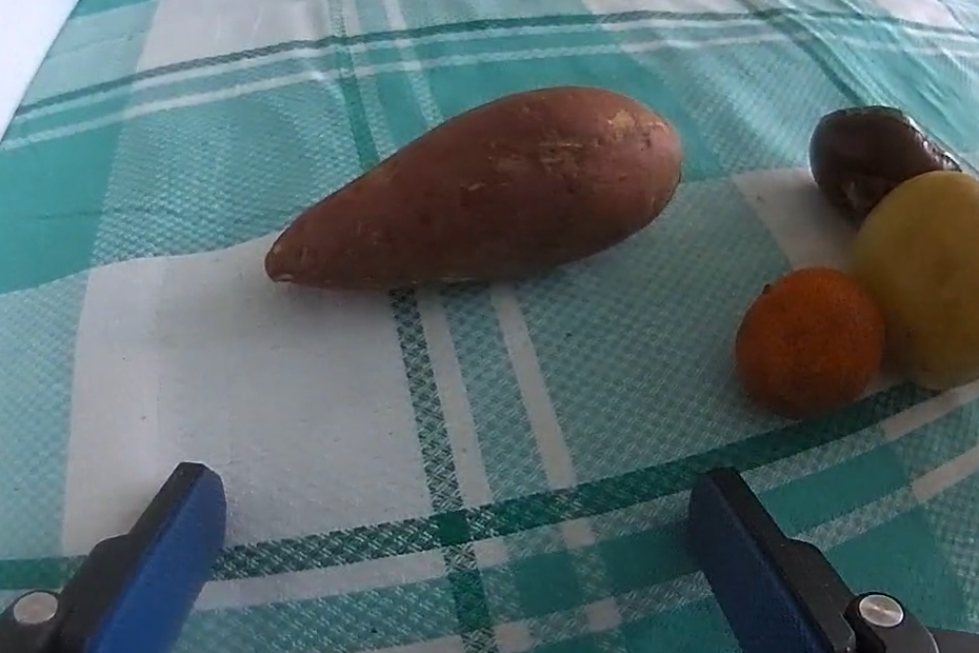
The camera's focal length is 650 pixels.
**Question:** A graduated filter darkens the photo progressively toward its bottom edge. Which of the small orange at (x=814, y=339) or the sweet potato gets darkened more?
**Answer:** the small orange

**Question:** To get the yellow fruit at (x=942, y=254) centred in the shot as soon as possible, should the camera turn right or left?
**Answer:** right

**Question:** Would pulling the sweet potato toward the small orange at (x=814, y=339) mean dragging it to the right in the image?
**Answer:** yes

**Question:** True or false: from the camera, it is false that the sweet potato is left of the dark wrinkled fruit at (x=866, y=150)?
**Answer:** false

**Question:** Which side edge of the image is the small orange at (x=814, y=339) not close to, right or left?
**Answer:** left

